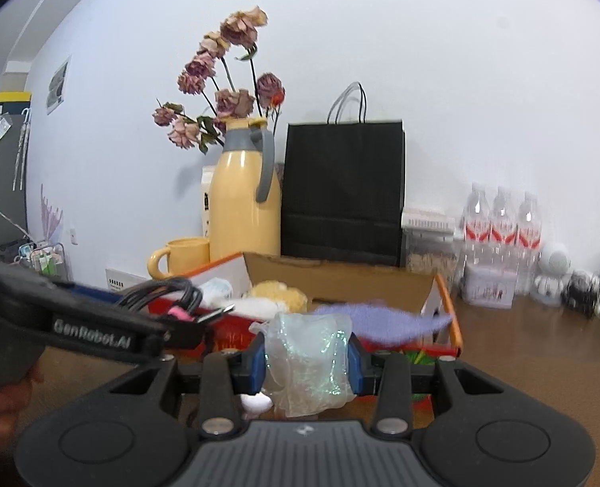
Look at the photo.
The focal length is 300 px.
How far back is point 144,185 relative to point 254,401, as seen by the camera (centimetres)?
74.7

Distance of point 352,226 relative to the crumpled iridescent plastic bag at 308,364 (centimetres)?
47.8

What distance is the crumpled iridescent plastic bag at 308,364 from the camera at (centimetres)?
11.9

